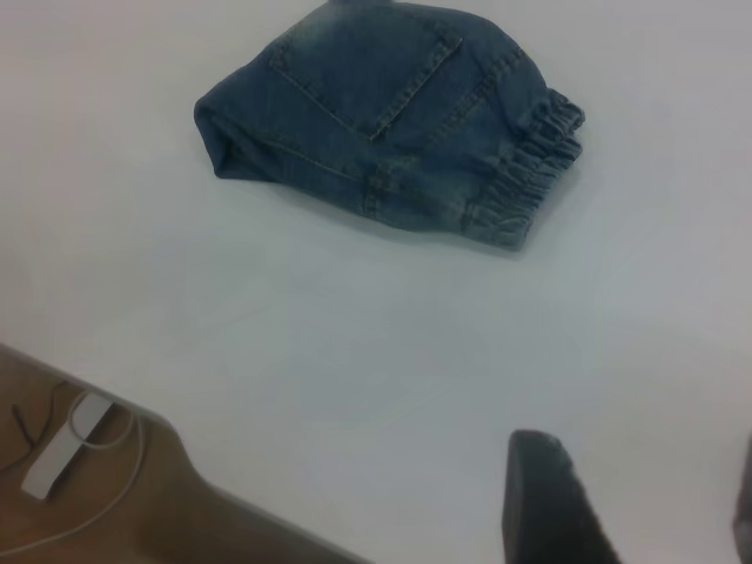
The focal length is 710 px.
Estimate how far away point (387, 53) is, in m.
0.567
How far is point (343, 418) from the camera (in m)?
0.452
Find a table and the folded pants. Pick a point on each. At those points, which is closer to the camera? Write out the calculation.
Table: at (411, 353), depth ≈ 47.2 cm
Folded pants: at (388, 119), depth ≈ 53.1 cm
Comparison: 47.2 < 53.1
Closer to the camera: table
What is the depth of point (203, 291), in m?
0.519
